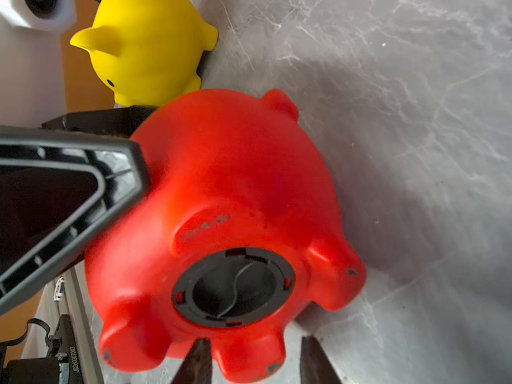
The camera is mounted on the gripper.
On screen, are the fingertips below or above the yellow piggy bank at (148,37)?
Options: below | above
below
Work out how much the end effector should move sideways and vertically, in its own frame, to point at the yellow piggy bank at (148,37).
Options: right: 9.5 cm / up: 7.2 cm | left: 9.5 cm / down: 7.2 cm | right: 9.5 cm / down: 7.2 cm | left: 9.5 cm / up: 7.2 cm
left: 9.5 cm / up: 7.2 cm
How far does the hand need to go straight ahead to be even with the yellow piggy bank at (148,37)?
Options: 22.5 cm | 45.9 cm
22.5 cm
